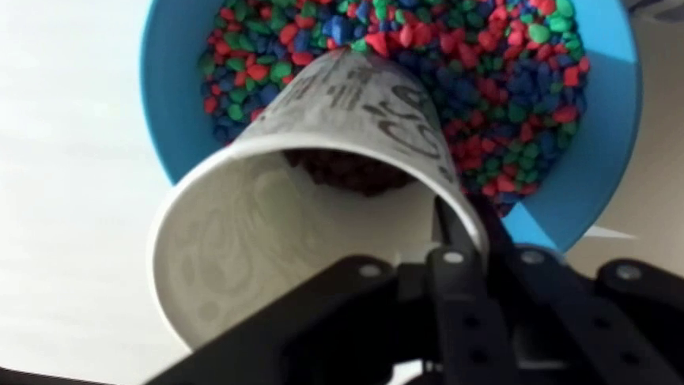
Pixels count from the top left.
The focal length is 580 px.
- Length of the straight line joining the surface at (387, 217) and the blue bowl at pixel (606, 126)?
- Roughly 4 in
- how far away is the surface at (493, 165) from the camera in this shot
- Roughly 9 in
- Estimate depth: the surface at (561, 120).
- Roughly 8 in
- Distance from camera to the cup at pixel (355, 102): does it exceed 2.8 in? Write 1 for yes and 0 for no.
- 1
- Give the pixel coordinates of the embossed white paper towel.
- I don't see an embossed white paper towel.
